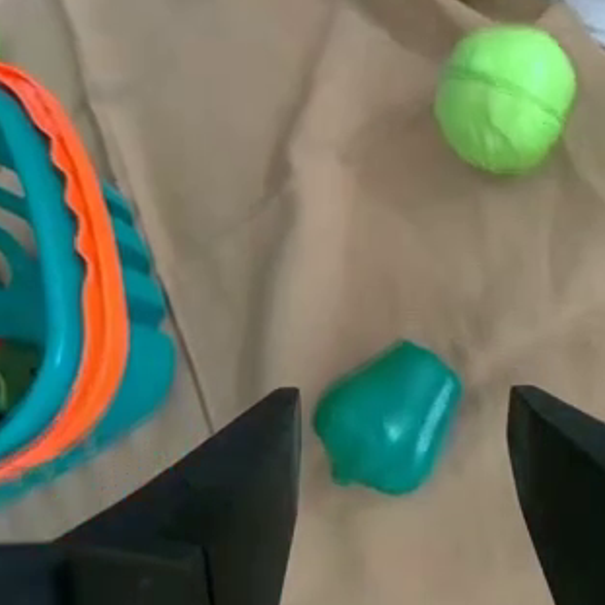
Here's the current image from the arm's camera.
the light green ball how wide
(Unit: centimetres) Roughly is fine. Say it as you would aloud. Five centimetres
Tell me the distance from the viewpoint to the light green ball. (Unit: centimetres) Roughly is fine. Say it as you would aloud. Twenty-two centimetres
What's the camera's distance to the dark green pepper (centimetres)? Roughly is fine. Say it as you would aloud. Twenty-two centimetres
